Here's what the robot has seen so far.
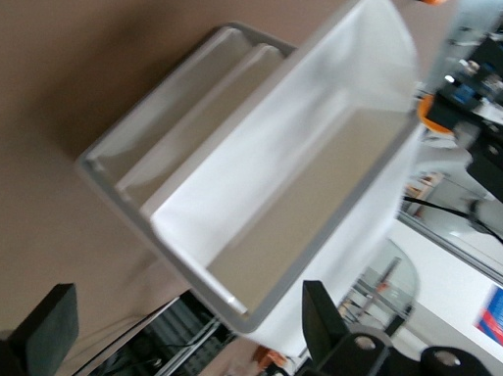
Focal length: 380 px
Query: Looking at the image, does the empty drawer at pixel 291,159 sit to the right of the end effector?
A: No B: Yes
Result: B: Yes
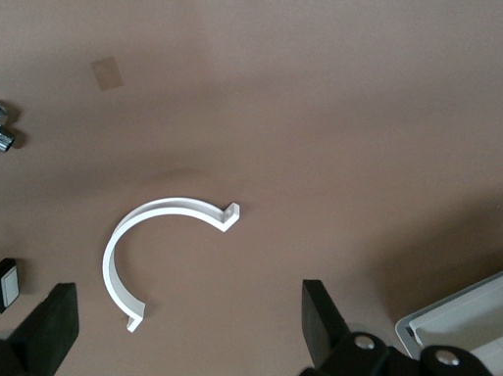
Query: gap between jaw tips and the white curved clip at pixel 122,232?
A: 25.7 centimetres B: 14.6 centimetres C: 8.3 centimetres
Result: A: 25.7 centimetres
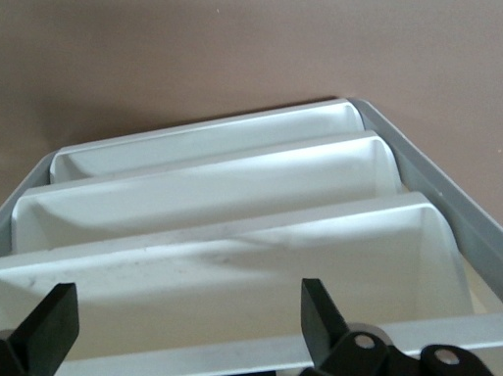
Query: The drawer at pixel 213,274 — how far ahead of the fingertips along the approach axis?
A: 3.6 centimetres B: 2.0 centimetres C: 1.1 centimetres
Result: A: 3.6 centimetres
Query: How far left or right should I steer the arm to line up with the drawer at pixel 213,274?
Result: Right: 0.9 centimetres.
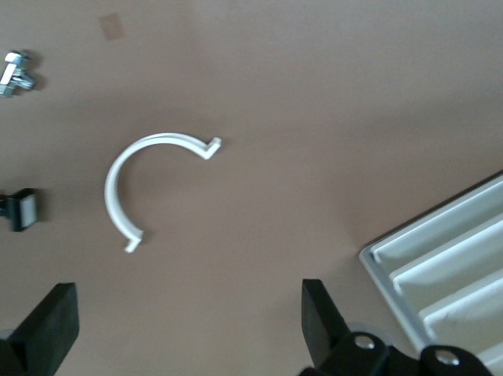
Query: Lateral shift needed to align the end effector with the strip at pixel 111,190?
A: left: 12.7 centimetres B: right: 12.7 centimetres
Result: A: left: 12.7 centimetres
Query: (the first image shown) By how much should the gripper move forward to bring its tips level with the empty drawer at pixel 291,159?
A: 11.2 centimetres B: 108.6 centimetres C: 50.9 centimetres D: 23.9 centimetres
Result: D: 23.9 centimetres
